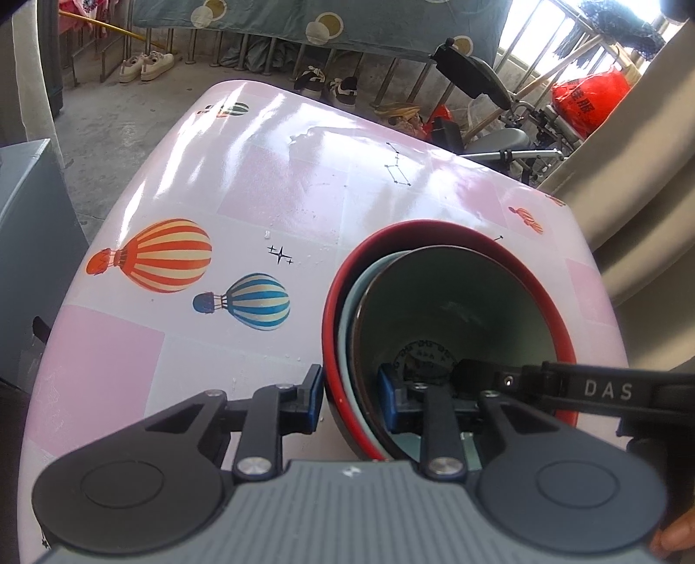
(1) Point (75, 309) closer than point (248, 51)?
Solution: yes
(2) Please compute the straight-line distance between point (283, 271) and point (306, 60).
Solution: 61.6 inches
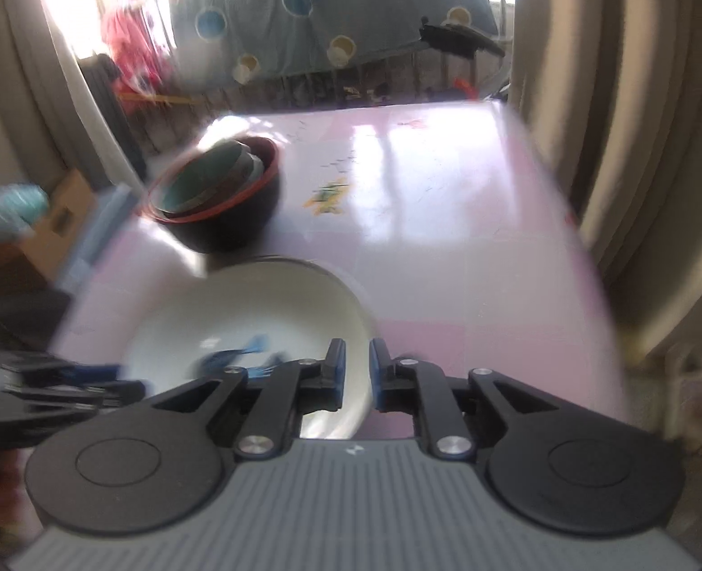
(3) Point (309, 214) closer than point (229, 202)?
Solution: no
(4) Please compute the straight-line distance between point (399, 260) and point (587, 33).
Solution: 17.3 inches
